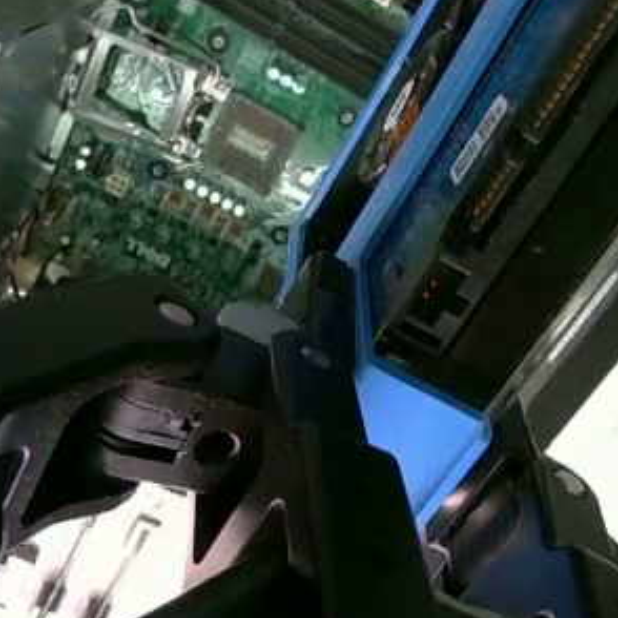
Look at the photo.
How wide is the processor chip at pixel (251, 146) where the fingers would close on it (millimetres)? approximately 41 millimetres
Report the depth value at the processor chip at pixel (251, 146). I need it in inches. approximately 17.3 inches
